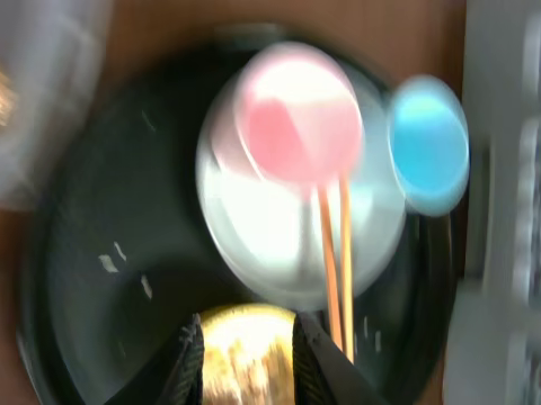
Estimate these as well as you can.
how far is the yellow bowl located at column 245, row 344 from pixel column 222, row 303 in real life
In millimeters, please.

35 millimeters

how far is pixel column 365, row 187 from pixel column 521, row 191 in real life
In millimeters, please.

148 millimeters

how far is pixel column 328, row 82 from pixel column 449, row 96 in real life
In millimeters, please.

245 millimeters

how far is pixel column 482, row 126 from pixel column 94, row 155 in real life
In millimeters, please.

367 millimeters

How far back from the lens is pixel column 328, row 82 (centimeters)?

21.5 centimeters

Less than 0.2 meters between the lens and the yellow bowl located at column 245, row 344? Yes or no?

no

